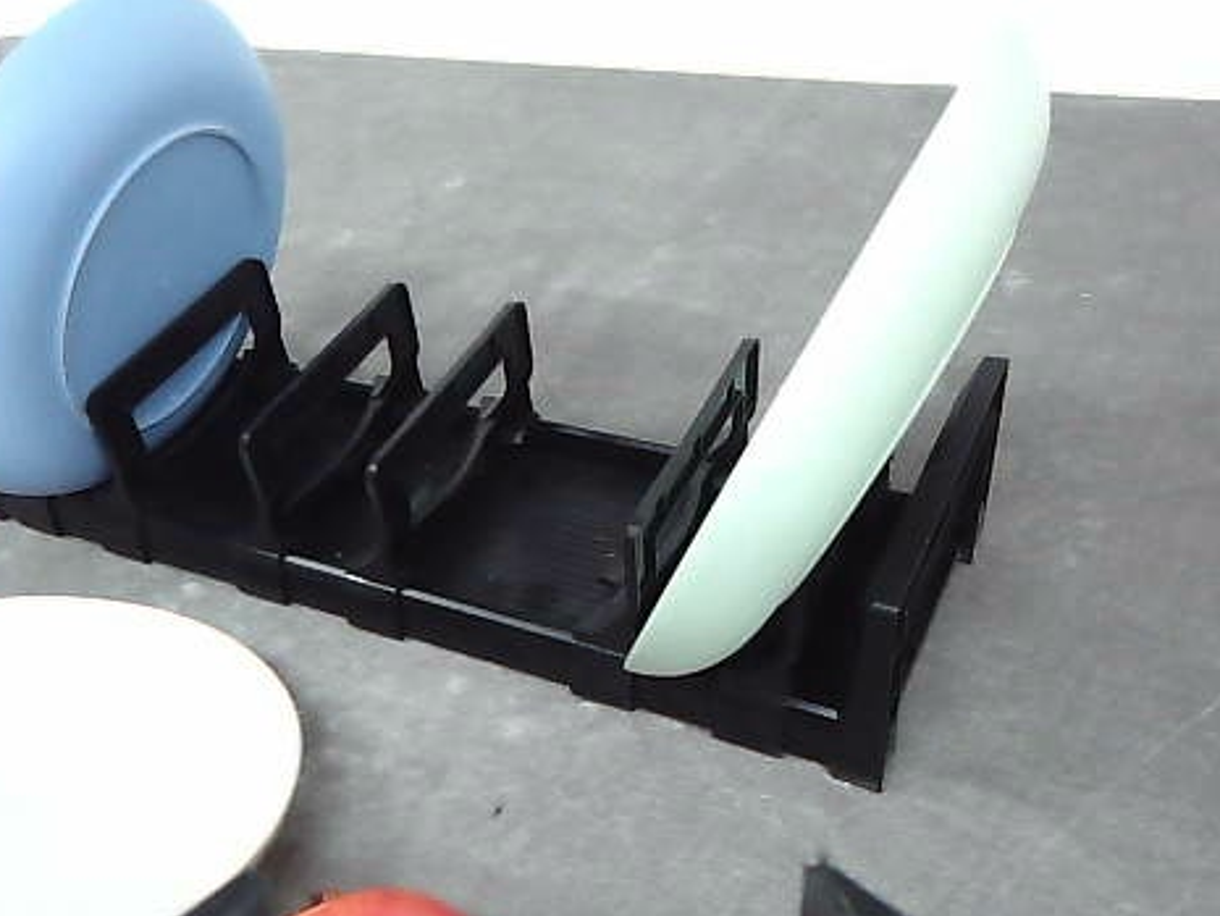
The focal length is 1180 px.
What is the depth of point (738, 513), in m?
0.261
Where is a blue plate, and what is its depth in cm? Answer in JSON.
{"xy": [108, 174], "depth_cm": 37.8}
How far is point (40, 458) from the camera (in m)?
0.436
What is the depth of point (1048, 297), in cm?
51.5
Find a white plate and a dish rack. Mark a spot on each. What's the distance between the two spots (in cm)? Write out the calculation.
White plate: at (895, 318), depth ~ 24.8 cm
Dish rack: at (442, 515), depth ~ 44.4 cm
Offset in the image plane ~ 11.2 cm
Depth offset = 44.4 - 24.8 = 19.6 cm
Total distance = sqrt(offset in the image plane**2 + depth offset**2) = sqrt(11.2**2 + 19.6**2) = 22.6 cm
